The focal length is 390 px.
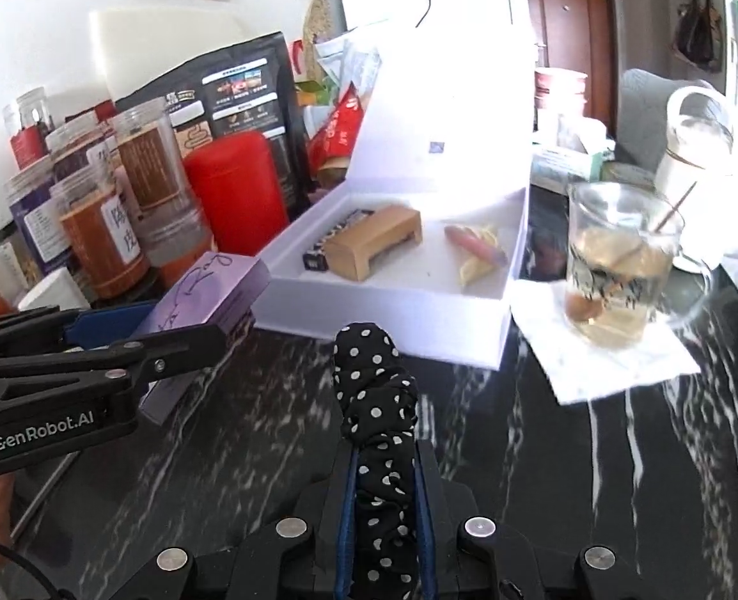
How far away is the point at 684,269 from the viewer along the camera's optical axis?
0.33 meters

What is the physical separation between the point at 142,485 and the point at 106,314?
14.9 cm

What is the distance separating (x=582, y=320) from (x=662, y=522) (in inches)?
6.28

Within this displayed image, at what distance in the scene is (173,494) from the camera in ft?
0.74

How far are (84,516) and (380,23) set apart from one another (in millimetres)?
799

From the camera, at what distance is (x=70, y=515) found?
212 mm

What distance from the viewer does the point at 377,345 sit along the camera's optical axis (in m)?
0.14

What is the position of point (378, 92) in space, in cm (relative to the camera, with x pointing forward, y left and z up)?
(51.2, -1.1, 30.0)

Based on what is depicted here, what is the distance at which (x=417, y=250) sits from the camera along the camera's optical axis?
1.373ft

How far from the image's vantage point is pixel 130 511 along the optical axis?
0.706ft

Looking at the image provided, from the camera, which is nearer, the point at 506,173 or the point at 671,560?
the point at 671,560

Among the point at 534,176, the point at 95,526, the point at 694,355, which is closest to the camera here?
the point at 95,526

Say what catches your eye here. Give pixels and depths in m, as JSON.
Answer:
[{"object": "polka-dot scrunchie", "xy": [378, 421], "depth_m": 0.115}]

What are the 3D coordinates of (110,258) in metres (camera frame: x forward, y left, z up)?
(0.291, 0.225, 0.042)

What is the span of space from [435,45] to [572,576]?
598 millimetres

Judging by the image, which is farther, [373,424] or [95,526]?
[95,526]

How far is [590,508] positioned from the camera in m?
0.17

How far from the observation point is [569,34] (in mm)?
2756
